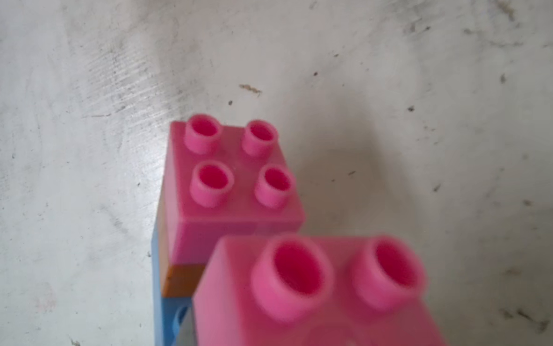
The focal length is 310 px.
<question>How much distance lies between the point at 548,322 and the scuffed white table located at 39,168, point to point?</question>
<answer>22 cm</answer>
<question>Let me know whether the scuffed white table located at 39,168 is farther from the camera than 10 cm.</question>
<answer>yep</answer>
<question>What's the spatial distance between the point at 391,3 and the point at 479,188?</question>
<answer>7 cm</answer>
